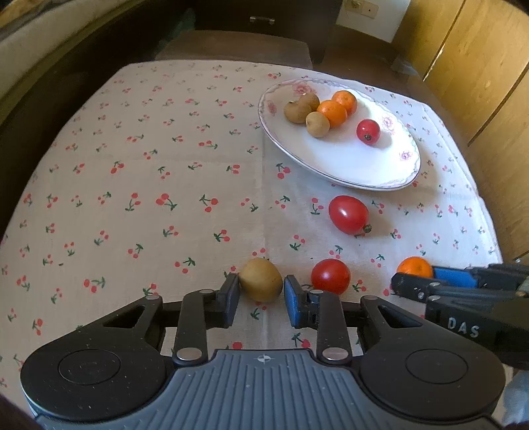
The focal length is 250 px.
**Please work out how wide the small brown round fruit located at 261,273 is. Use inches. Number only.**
1.1

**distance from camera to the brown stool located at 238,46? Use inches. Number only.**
14.6

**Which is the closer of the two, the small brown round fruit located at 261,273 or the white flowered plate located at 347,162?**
small brown round fruit

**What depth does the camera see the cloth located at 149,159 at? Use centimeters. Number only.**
21.6

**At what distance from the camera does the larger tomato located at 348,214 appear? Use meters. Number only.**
0.191

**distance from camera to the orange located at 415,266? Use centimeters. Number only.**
17.3

